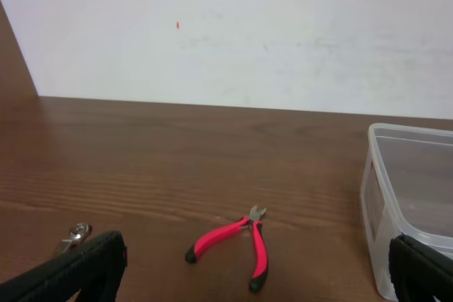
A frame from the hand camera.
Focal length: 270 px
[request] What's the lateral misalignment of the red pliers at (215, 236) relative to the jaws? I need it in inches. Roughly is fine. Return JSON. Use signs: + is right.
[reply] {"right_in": -2}
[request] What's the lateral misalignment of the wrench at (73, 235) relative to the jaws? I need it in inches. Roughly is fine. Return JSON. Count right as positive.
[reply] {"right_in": -8}
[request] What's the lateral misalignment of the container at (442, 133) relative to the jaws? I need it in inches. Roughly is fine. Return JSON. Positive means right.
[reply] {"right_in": 9}
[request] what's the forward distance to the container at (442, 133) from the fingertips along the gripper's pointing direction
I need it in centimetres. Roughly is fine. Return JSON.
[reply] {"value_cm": 24}
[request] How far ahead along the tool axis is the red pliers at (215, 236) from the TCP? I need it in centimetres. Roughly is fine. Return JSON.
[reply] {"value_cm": 15}
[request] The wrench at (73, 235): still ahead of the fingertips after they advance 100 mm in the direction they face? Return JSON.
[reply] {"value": true}
